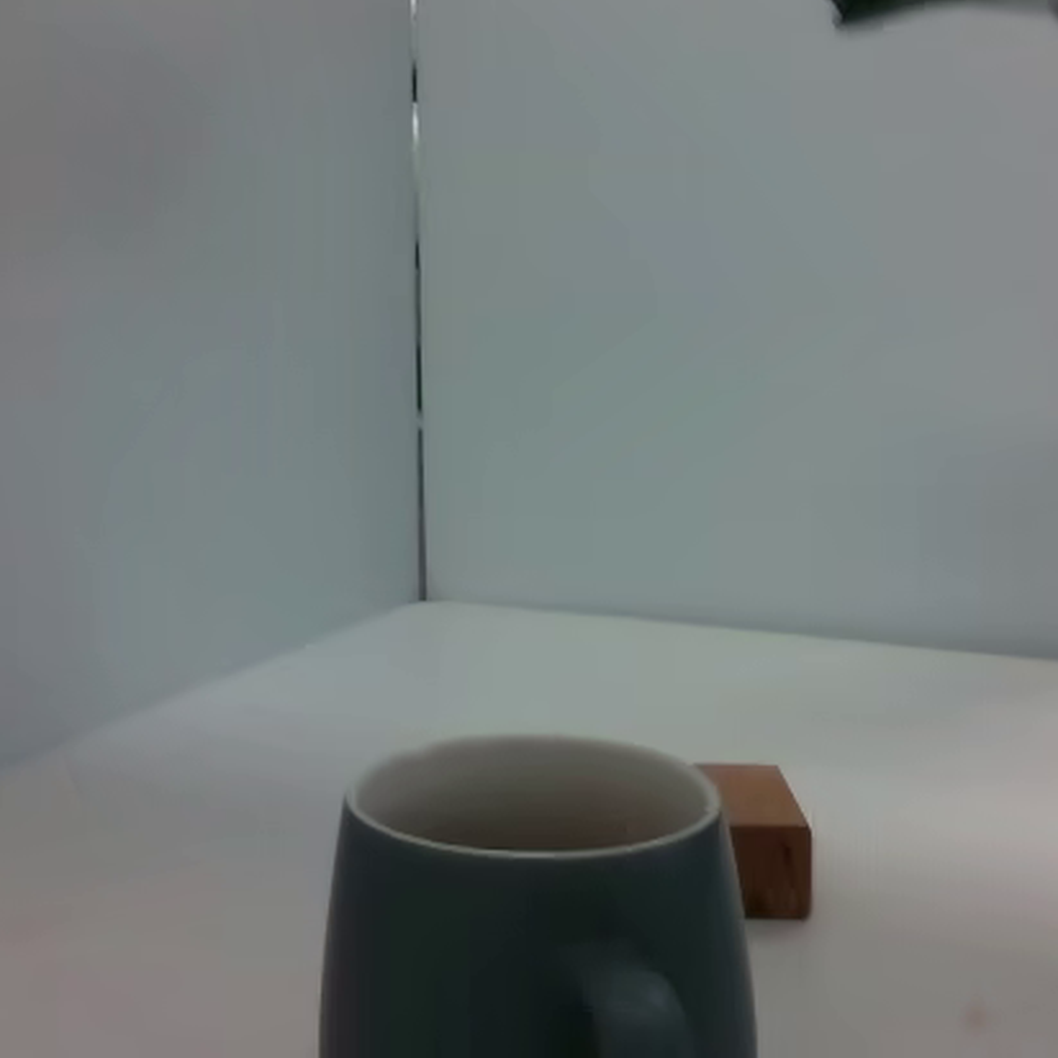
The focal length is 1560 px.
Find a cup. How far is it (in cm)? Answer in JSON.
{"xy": [537, 907], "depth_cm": 29.3}
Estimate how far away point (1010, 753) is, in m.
0.633
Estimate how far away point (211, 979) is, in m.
0.453
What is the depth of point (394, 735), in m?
0.683
